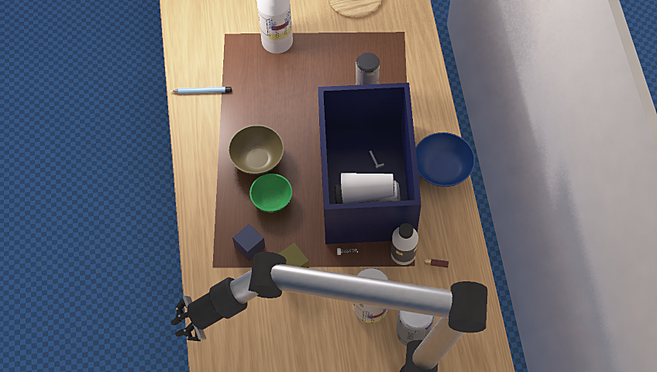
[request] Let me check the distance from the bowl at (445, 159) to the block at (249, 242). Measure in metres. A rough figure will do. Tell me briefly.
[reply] Just about 0.5 m.
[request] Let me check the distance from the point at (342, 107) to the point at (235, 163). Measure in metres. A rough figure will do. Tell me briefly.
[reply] Just about 0.3 m.
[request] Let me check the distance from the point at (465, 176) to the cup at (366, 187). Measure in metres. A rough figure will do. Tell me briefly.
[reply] Just about 0.3 m.
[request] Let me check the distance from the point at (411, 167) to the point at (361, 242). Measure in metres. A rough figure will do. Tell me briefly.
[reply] Just about 0.2 m.
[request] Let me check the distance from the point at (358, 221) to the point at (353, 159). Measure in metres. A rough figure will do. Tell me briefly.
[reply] Just about 0.2 m.
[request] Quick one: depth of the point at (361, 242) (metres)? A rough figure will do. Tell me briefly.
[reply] 2.4 m or so.
